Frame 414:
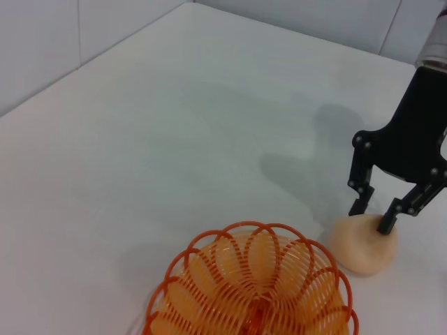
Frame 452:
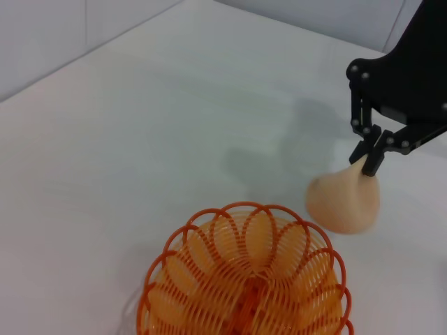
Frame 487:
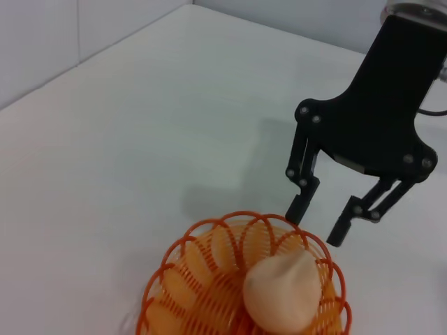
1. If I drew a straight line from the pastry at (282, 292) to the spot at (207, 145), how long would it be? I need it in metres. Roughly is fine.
0.25
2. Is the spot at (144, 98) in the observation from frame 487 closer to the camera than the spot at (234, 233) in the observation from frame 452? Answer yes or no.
No
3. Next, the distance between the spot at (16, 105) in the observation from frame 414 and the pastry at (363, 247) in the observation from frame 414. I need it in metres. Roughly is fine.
0.41
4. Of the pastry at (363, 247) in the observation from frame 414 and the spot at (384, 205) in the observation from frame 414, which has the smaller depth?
pastry at (363, 247) in the observation from frame 414
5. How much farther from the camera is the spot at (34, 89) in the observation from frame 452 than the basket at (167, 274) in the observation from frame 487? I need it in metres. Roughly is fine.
0.21
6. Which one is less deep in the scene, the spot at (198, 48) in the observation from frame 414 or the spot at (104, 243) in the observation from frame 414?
spot at (104, 243) in the observation from frame 414
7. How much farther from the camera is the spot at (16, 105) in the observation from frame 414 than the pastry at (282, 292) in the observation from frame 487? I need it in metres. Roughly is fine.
0.22
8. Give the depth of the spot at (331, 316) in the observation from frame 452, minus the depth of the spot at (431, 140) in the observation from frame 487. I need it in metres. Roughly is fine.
-0.30
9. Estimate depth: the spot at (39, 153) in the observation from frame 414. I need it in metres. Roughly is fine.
0.44
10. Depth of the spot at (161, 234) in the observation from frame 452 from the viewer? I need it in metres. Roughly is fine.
0.37
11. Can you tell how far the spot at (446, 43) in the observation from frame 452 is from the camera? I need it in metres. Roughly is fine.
0.26
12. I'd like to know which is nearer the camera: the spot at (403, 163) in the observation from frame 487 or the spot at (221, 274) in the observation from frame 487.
spot at (403, 163) in the observation from frame 487
